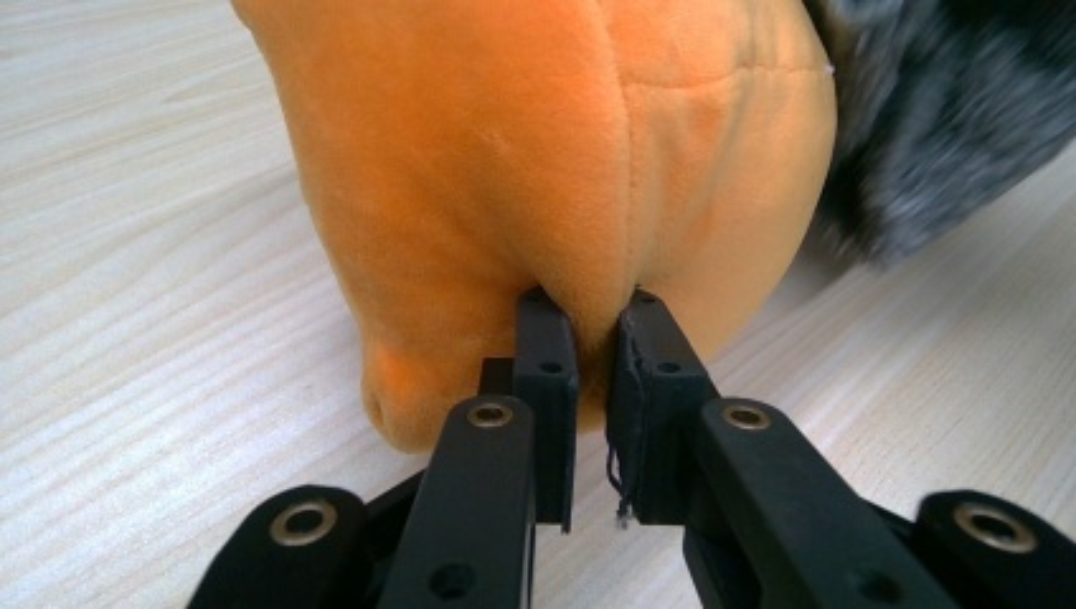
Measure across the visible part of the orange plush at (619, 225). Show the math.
True size ~ 11.3 cm
Edge pixels: (315, 225), (805, 225)
Size in pixels = 805 - 315 = 490 px
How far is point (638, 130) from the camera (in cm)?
10.0
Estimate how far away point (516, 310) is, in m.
0.101
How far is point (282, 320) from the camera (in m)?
0.165
